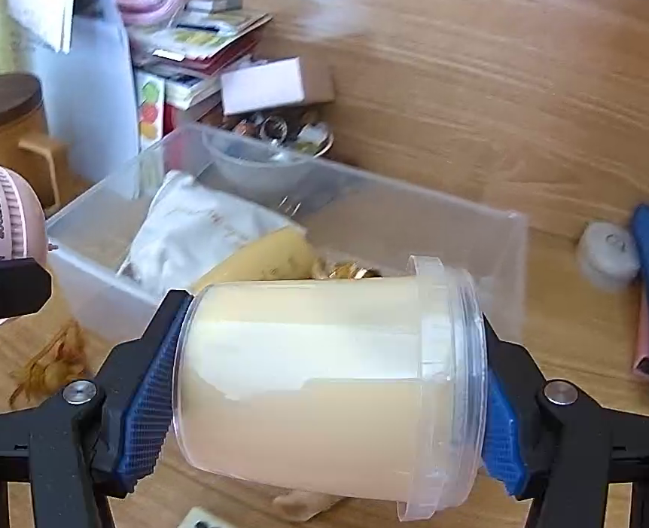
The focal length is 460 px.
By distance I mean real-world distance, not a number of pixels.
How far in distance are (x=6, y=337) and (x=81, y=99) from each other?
0.21m

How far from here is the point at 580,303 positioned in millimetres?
336

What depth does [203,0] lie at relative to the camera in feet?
1.06

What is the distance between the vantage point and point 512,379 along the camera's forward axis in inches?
3.31

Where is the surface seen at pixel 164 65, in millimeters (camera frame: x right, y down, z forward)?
(-123, -148, 315)

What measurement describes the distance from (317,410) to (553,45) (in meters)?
0.34

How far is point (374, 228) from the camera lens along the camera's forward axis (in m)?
0.33

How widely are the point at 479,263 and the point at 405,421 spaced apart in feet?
0.80

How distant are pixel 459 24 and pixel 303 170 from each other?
0.565 feet

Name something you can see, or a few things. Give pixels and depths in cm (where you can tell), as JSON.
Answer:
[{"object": "cream-filled clear jar", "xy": [324, 378]}, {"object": "bin", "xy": [400, 205], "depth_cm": 30.6}]

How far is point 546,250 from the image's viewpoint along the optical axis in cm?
38.3

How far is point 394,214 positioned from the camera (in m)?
0.31

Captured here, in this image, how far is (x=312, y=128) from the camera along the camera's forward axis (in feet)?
1.21

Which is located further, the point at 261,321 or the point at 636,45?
the point at 636,45

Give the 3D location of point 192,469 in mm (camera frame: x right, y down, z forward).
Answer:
(-66, 108, 218)

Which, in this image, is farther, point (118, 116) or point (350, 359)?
point (118, 116)

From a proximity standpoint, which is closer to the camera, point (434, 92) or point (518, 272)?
point (518, 272)

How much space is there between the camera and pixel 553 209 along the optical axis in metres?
0.39
